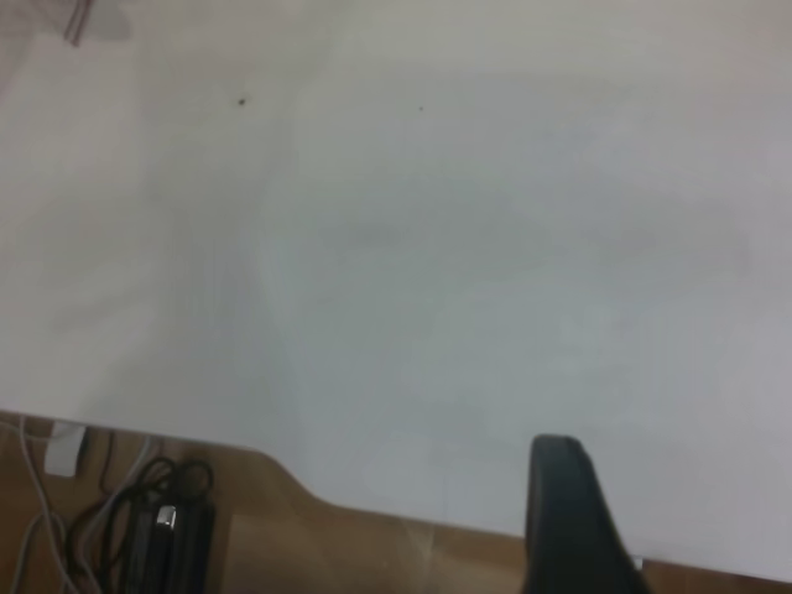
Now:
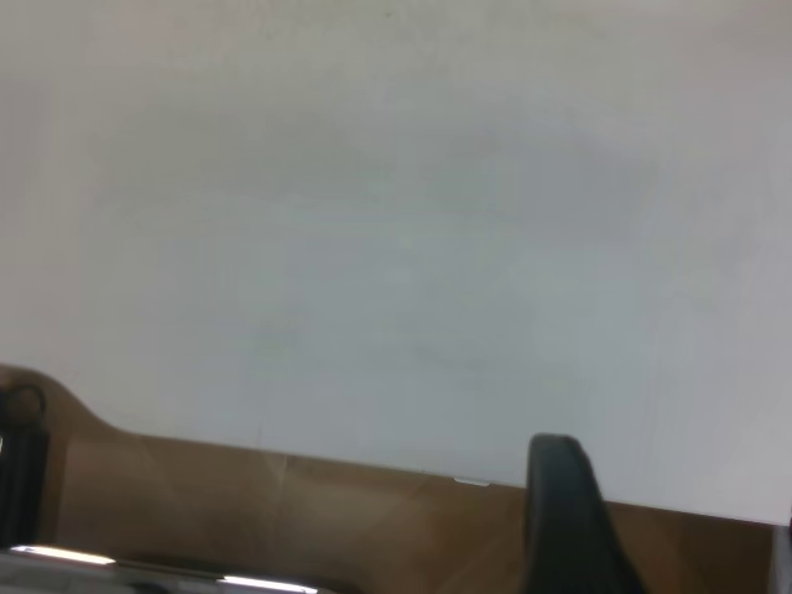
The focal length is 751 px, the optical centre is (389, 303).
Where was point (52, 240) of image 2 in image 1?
[268, 339]
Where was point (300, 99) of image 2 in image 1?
[471, 212]
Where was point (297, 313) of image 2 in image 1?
[475, 400]
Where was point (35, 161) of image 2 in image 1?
[254, 274]
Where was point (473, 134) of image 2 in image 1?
[630, 235]
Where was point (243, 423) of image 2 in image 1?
[430, 500]
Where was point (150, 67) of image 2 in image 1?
[345, 192]
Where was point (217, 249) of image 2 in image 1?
[403, 344]
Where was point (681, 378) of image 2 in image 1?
out of view
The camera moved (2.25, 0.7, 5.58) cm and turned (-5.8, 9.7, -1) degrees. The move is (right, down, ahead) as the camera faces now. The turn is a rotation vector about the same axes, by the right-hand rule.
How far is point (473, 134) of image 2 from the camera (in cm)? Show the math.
In image 1: (630, 235)
Lens distortion: small
With the camera's turn undone = (630, 235) rotated by (5.8, -9.7, 1) degrees = (500, 164)
Shift in y = 164 - 134 = 30 px
Pixels from centre = 164 - 303 = -139 px
Depth = (focal length * move down - pixels from centre * move ahead) / shift = (751 * 0.7 - (-139) * 5.58) / 30 = (525.7 - (-775.62)) / 30 = 1301.32 / 30 = 43.4 cm
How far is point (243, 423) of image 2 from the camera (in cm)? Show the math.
In image 1: (430, 500)
Lens distortion: small
With the camera's turn undone = (430, 500) rotated by (5.8, -9.7, 1) degrees = (300, 421)
Shift in x = 300 - 243 = 57 px
Pixels from centre = 300 - 389 = -89 px
Depth = (focal length * move right - pixels from centre * move ahead) / shift = (751 * 2.25 - (-89) * 5.58) / 57 = (1689.75 - (-496.62)) / 57 = 2186.37 / 57 = 38.4 cm
